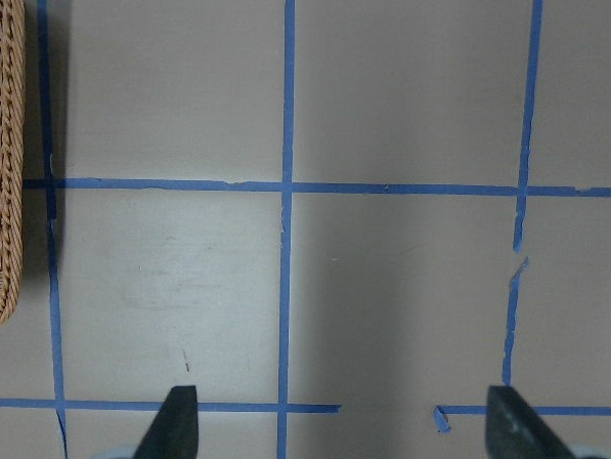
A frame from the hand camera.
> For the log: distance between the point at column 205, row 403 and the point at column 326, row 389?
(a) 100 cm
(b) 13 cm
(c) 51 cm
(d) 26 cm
b
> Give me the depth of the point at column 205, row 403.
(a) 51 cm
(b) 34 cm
a
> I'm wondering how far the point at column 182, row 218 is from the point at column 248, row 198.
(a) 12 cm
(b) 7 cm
b
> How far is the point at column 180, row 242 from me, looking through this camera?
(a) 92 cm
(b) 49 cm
b
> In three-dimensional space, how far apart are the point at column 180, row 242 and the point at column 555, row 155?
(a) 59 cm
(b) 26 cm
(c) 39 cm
c
